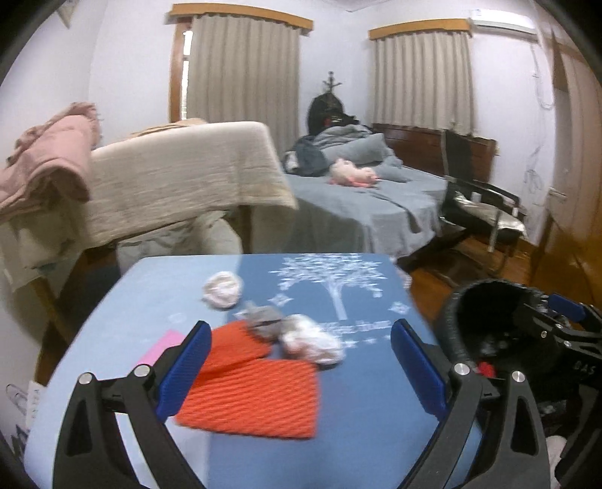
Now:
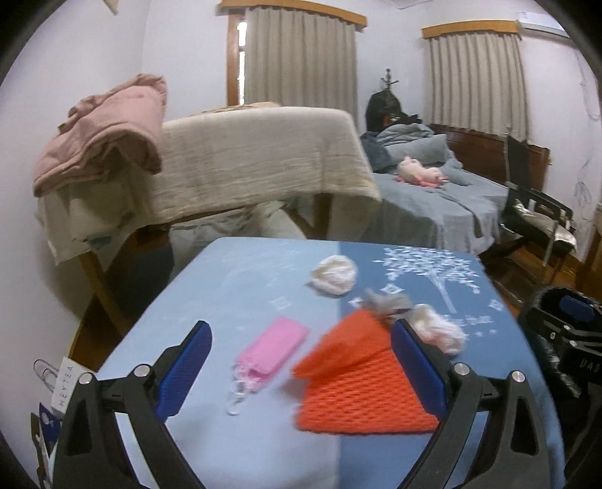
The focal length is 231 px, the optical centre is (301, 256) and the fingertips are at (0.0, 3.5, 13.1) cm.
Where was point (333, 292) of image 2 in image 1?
[219, 306]
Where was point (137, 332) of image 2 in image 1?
[73, 350]
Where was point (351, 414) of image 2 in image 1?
[214, 414]
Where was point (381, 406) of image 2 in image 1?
[241, 409]
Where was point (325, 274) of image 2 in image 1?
[212, 289]
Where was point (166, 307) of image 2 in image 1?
[93, 327]
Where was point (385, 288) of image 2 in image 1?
[273, 299]
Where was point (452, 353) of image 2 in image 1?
[325, 363]
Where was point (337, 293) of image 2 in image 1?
[224, 307]
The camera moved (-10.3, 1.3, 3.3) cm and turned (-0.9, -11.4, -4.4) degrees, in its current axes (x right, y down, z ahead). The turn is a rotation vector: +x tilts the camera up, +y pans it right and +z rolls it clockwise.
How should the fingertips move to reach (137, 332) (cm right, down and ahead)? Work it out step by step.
Same point in image 1: (73, 350)
Lens distortion: too large to triangulate
Depth ≈ 25.0 cm
Right of the camera ≈ -23.0 cm
Down from the camera ≈ 10.6 cm
From the fingertips = (right, down, depth) - fingertips = (-23.0, 10.6, 25.0) - (0.0, 3.5, 13.1) = (-23.0, 7.1, 11.9) cm
Would closing now pinch that exact spot? no
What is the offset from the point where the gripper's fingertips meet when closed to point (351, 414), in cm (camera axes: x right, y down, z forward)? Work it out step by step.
Same point in image 1: (214, 414)
Lens distortion: too large to triangulate
Depth ≈ 15.8 cm
Right of the camera ≈ 4.3 cm
Down from the camera ≈ 13.3 cm
From the fingertips = (right, down, depth) - fingertips = (4.3, 13.3, 15.8) - (0.0, 3.5, 13.1) = (4.3, 9.8, 2.7) cm
Would closing now pinch that exact spot? no
